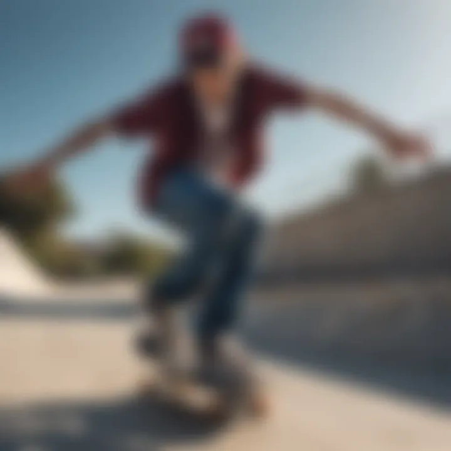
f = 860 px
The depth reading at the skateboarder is 13.3 feet.
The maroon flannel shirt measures 1.8 feet across.
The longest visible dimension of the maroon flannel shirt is 2.9 feet.
